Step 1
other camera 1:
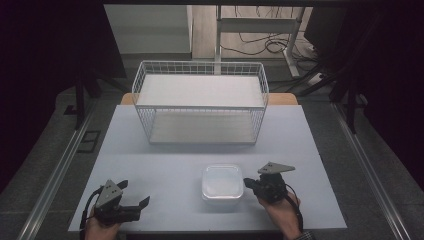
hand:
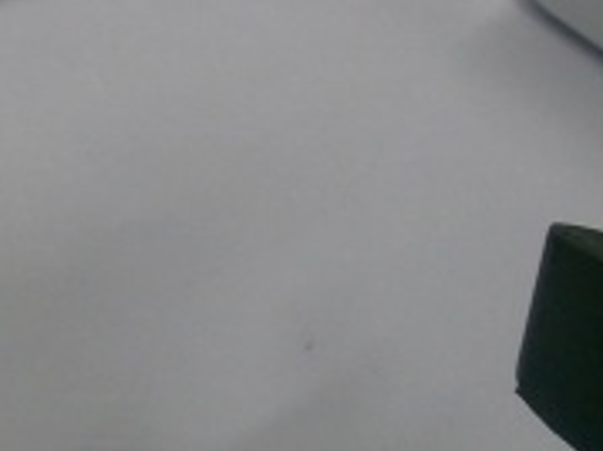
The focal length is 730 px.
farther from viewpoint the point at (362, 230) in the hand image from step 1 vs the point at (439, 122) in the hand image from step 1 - the point at (439, 122) in the hand image from step 1
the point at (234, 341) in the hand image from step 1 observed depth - 16.1 centimetres
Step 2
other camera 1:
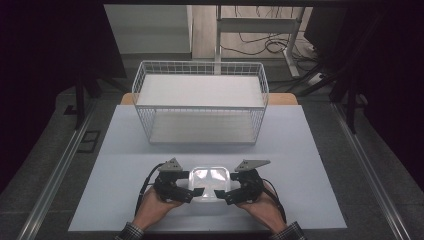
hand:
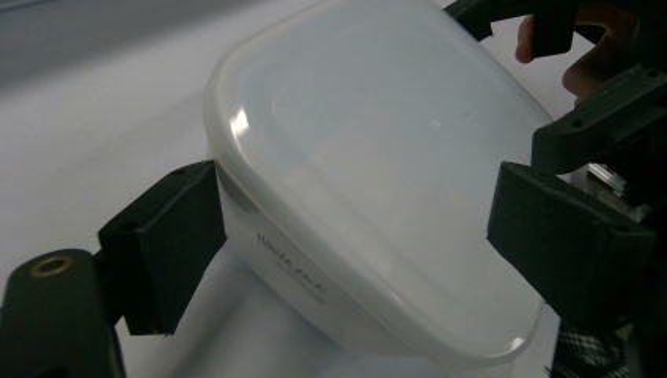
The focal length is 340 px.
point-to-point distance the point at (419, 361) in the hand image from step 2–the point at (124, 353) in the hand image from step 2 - 10.9 centimetres
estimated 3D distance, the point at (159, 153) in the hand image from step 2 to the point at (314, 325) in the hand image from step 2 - 9.9 centimetres
